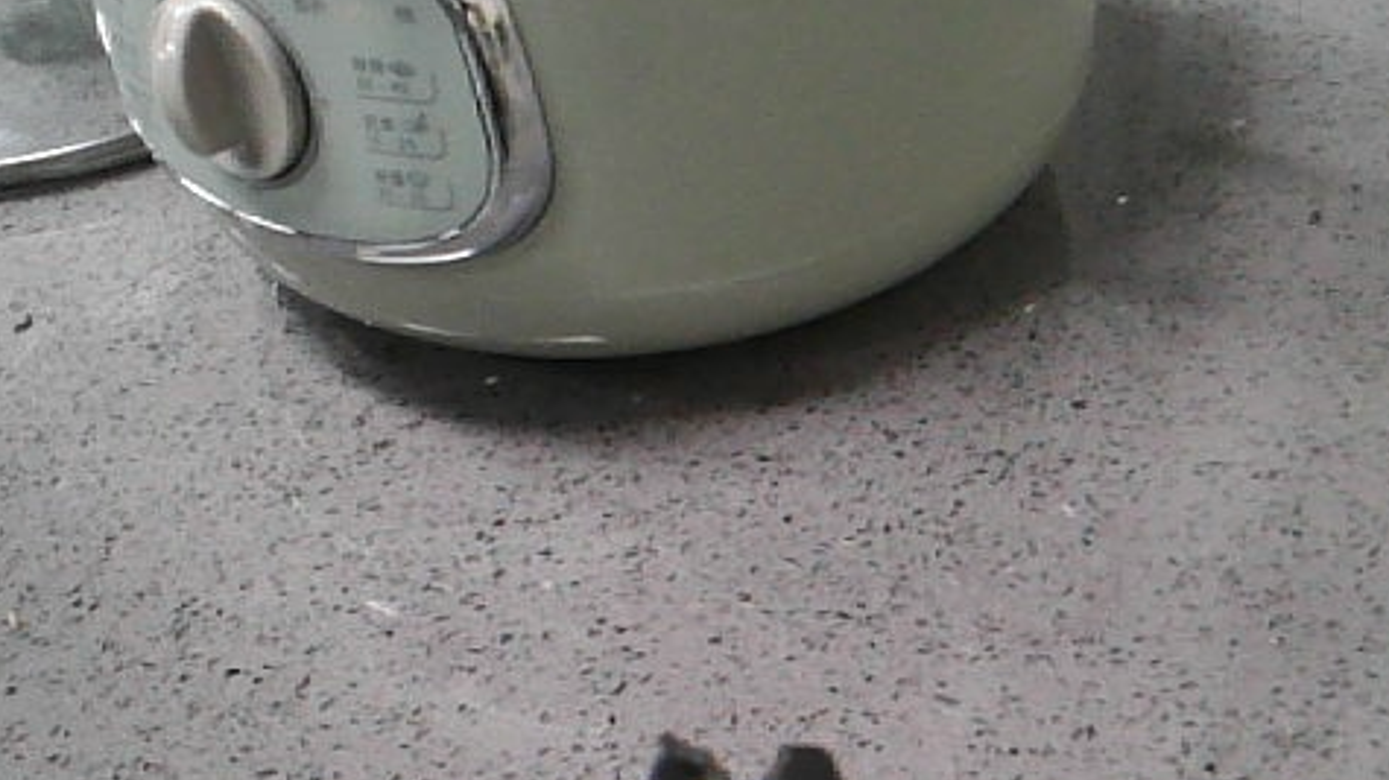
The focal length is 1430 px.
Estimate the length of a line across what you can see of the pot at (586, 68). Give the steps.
True span ≈ 21.3 cm
Edge pixels: (118, 71), (1083, 71)
Span in the image = 1083 − 118 = 965 px
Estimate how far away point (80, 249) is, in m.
0.396
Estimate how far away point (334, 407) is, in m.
0.339
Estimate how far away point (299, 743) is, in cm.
26.7
